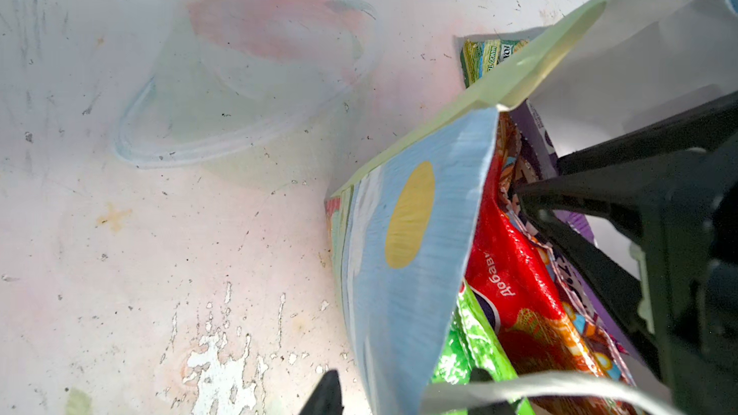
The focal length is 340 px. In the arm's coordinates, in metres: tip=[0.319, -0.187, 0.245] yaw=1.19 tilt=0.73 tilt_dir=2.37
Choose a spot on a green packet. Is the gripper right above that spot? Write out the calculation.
Green packet: pixel (481, 55)
Going straight down, the gripper lands at: (404, 374)
Gap right in the image ~ 0.154 m
Gap up in the image ~ 0.224 m
Image right, in the arm's axes = (cos(yaw), sin(yaw)) = (cos(1.19), sin(1.19)) = (0.372, 0.928)
Image up, in the arm's axes = (-sin(yaw), cos(yaw)) = (-0.928, 0.372)
Move = gap right * image right + gap up * image up = 0.154 * (0.372, 0.928) + 0.224 * (-0.928, 0.372) = (-0.151, 0.226) m
New position = tip + move = (0.319, -0.187) + (-0.151, 0.226) = (0.168, 0.039) m
Distance to move = sqrt((-0.151)**2 + 0.226**2) = 0.272 m
Lined up (within 0.02 m)? 0.272 >= 0.02, so no
